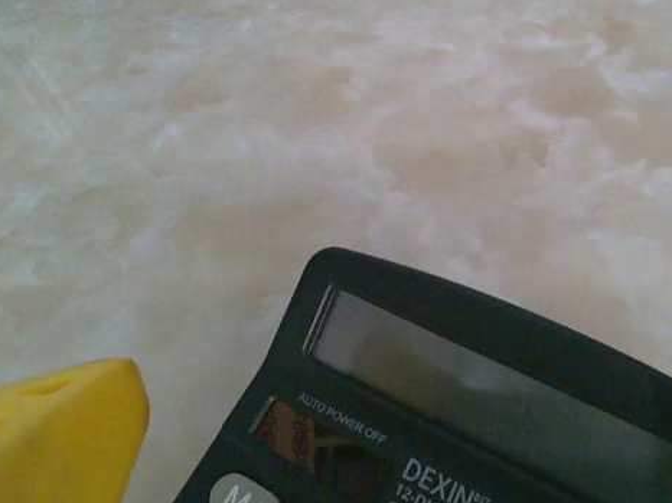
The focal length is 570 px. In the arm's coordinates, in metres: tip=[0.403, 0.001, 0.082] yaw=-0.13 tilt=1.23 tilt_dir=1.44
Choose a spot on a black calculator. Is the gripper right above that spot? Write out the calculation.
Black calculator: pixel (411, 401)
Spot straight below the gripper: (423, 476)
Offset right in the image ≈ -0.002 m
Offset up in the image ≈ 0.015 m
Image right, in the arm's axes = (cos(yaw), sin(yaw)) = (cos(-0.13), sin(-0.13)) = (0.992, -0.130)
Image up, in the arm's axes = (-sin(yaw), cos(yaw)) = (0.130, 0.992)
Move = offset right · image right + offset up · image up = -0.002 · (0.992, -0.130) + 0.015 · (0.130, 0.992) = (0.000, 0.015) m
Goal = tip + move = (0.403, 0.001) + (0.000, 0.015) = (0.403, 0.016) m
Distance to move = √(0.000² + 0.015²) = 0.015 m
Lined up (within 0.02 m)? 0.015 < 0.02, so yes
